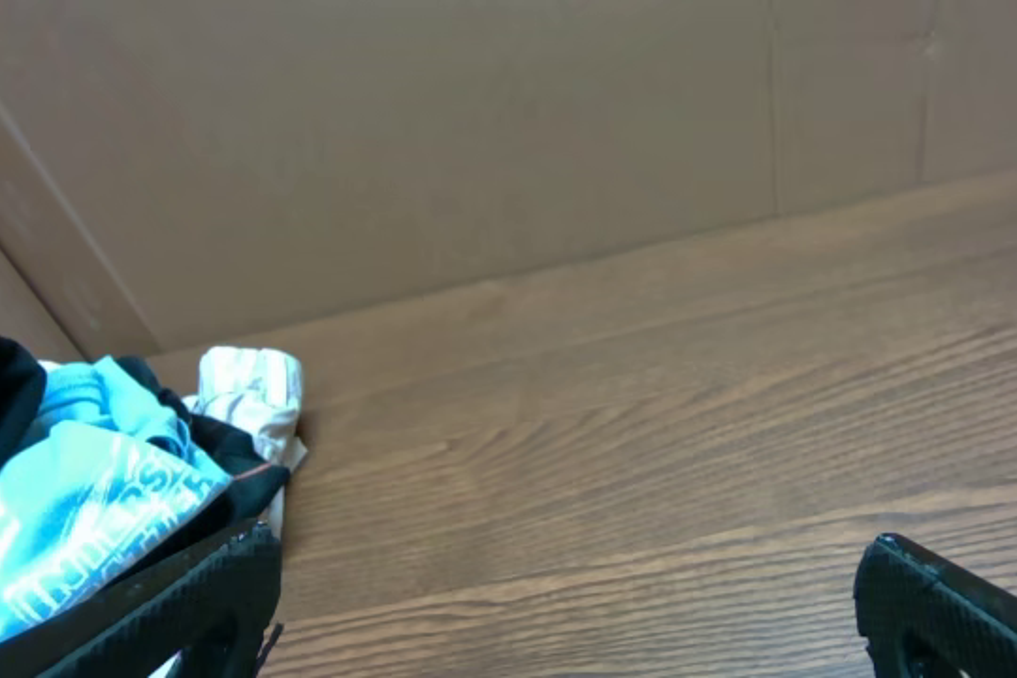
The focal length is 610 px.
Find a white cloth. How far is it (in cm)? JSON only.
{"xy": [253, 377], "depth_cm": 39.9}
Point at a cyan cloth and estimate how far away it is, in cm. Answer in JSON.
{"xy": [110, 479], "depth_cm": 25.2}
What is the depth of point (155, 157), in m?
0.552
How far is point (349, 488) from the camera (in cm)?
38.5
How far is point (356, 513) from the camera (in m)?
0.364
